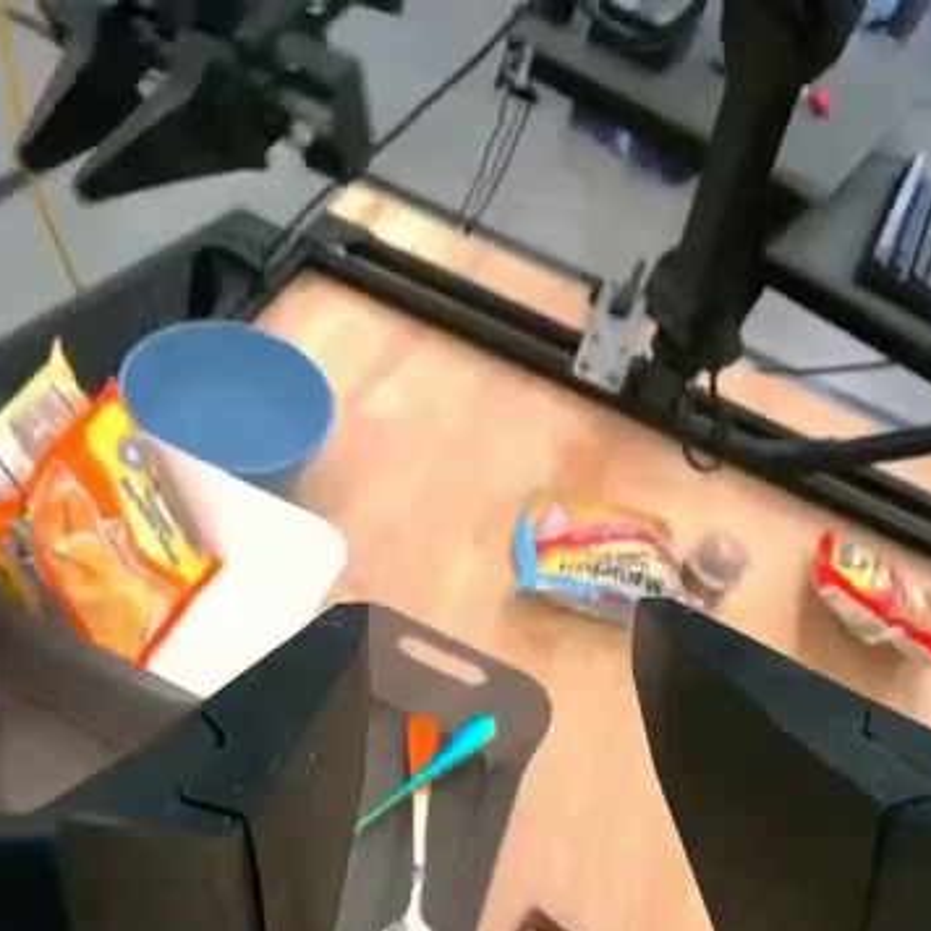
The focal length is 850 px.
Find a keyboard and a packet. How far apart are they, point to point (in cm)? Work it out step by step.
Keyboard: at (929, 257), depth ~ 100.9 cm
Packet: at (594, 547), depth ~ 63.5 cm
Difference across the image ~ 57.7 cm
Depth difference = 100.9 - 63.5 = 37.4 cm
Total distance = sqrt(difference across the image**2 + depth difference**2) = sqrt(57.7**2 + 37.4**2) = 68.8 cm
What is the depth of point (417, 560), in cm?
63.0
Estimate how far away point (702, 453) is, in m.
0.81
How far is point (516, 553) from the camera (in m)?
0.66
